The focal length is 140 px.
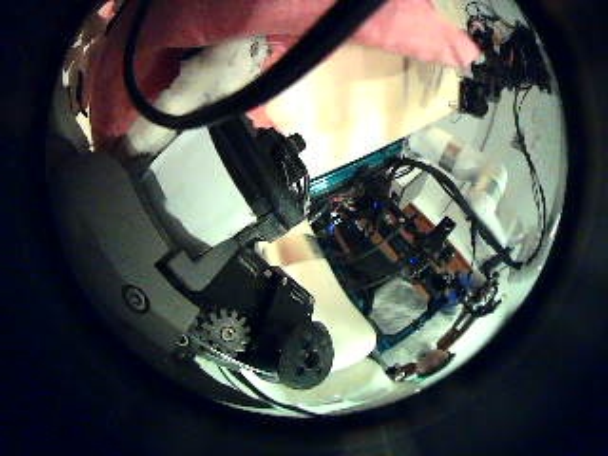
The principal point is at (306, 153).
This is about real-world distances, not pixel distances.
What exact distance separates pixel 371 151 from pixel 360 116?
89 mm

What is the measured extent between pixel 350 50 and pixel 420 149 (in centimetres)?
35.1

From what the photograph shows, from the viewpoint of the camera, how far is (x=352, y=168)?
0.347m

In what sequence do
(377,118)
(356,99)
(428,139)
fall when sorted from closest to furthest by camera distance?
1. (356,99)
2. (377,118)
3. (428,139)

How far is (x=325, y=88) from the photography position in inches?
7.02

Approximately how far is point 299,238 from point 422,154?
1.321 feet

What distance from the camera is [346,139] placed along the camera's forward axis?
0.236m

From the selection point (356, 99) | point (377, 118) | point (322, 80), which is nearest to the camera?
point (322, 80)

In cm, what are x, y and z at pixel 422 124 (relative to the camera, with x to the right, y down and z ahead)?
(30.9, -7.8, 31.0)

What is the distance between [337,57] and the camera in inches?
6.33

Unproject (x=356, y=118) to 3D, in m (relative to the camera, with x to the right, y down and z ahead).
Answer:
(0.081, -0.057, 0.221)

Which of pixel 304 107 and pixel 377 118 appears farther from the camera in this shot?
pixel 377 118

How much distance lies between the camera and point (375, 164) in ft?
1.247

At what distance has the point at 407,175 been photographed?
101.0 cm

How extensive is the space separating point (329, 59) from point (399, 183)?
1.145 meters

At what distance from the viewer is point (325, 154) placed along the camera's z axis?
0.236 m

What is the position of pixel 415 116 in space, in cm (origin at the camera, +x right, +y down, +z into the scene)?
(25.6, -8.7, 28.0)

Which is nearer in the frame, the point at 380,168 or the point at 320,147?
the point at 320,147

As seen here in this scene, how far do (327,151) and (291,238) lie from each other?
14.5 centimetres

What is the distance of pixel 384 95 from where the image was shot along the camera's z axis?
8.61 inches

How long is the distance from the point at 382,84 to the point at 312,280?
11.85 inches

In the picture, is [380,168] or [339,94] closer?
[339,94]

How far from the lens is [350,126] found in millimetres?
225
